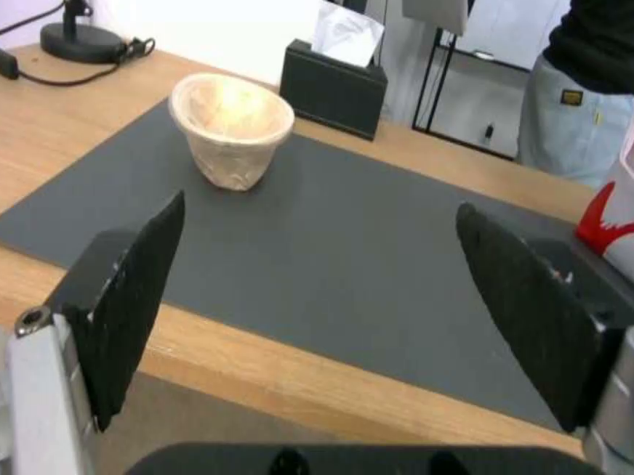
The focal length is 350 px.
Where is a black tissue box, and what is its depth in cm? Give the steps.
Location: (337, 94)
Endpoints: (283, 72), (381, 106)
Span in the image = sqrt((381 - 283)^2 + (106 - 72)^2) = 104 px
Real span ≈ 19.1 cm
Depth = focal length * real span / span in the image = 350 * 19.1 / 104 = 64.3 cm
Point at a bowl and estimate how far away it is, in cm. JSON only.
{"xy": [233, 121], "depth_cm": 49.5}
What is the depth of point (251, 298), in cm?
31.3
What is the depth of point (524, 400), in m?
0.29
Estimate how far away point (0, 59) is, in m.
0.50
